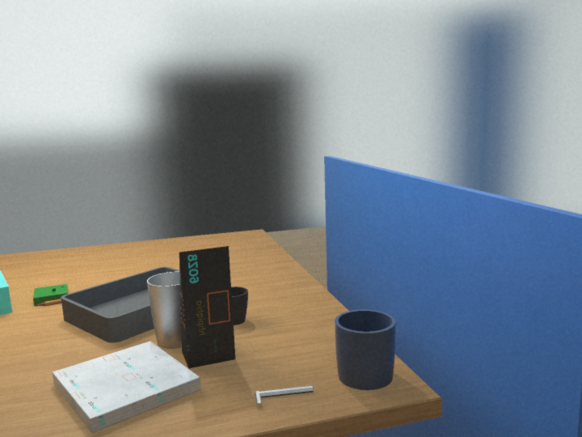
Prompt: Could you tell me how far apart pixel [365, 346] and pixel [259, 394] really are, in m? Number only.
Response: 0.161

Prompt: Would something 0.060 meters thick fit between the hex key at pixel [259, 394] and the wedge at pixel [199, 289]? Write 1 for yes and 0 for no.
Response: 1

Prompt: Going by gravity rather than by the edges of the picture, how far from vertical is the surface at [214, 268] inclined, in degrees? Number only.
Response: 0

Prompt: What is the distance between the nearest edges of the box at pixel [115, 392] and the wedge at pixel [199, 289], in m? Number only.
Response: 0.018

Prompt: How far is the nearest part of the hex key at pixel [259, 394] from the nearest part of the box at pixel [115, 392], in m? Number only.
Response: 0.081

